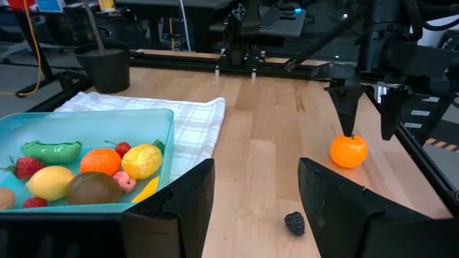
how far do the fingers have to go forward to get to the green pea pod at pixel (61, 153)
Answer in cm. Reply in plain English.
The forward offset of the green pea pod at pixel (61, 153) from the gripper's fingertips along the gripper's axis is 21.5 cm.
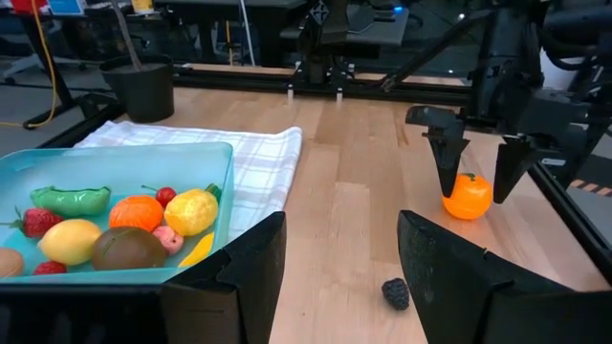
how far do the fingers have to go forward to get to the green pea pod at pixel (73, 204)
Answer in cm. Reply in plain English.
The forward offset of the green pea pod at pixel (73, 204) from the gripper's fingertips along the gripper's axis is 21.5 cm.
